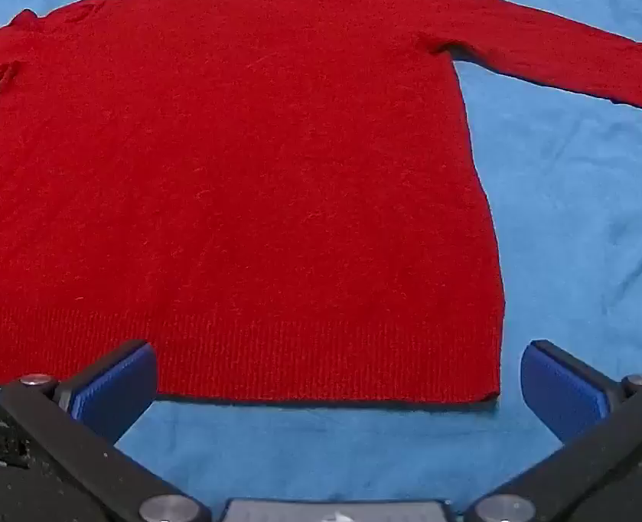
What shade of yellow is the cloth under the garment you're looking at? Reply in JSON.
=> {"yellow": false, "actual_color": "light blue"}
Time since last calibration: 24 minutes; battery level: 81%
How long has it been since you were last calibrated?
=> 24 minutes
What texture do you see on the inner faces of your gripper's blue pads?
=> The blue pads have a finely ridged texture.
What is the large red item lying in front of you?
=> A knit sweater
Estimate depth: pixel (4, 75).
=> Estimated at 0.497 m.
